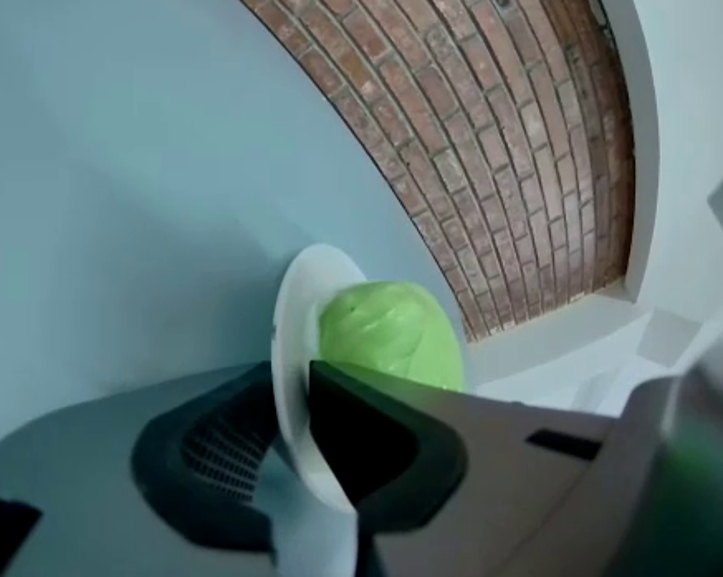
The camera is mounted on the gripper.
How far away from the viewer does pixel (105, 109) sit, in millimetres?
56 mm
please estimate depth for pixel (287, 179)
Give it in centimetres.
18.4 cm
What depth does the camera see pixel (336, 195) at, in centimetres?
26.7 cm
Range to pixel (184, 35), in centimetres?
10.8 cm
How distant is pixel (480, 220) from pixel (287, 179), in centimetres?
62.0 cm
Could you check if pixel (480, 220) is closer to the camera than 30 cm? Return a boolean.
false
